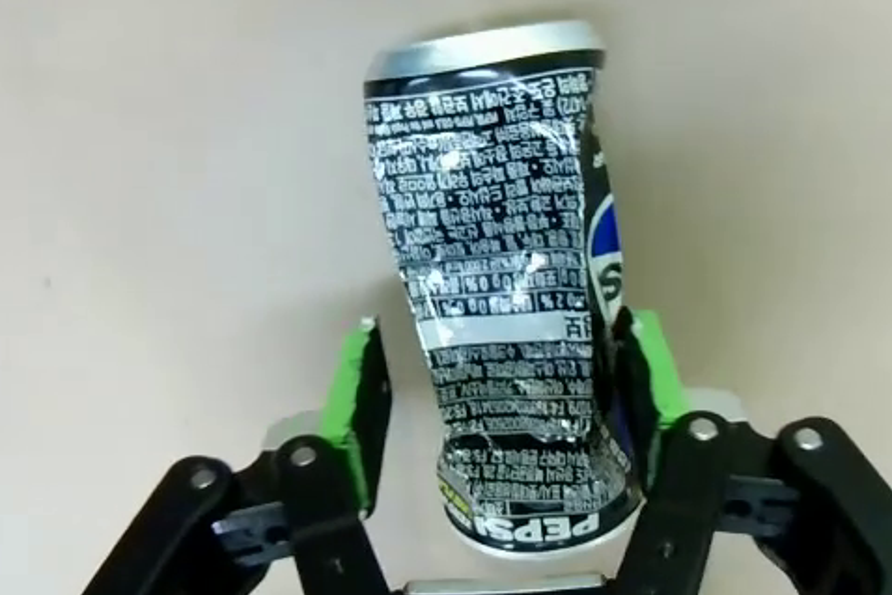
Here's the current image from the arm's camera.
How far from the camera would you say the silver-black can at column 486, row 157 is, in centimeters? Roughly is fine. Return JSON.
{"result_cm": 12}
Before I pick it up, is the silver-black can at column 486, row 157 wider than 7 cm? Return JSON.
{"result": false}
